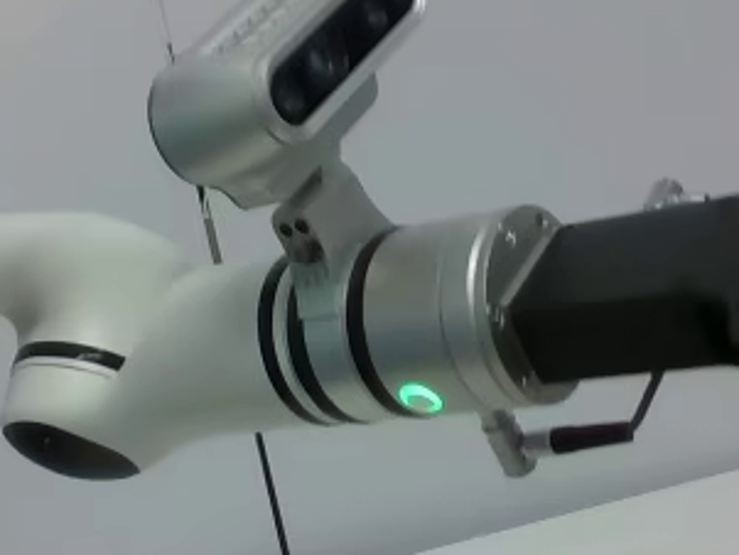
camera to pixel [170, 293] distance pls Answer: 54.4cm
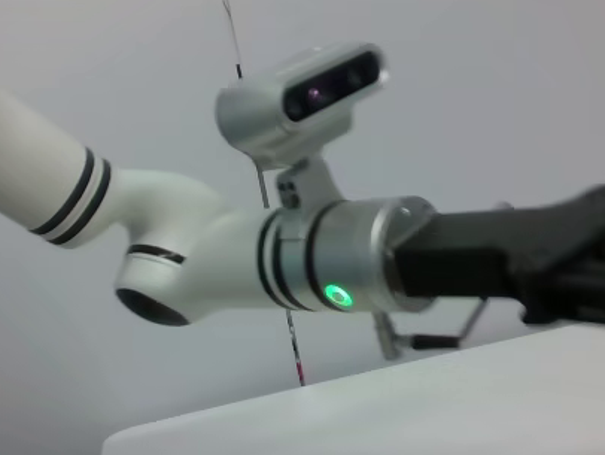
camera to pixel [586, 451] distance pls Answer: 57.3cm
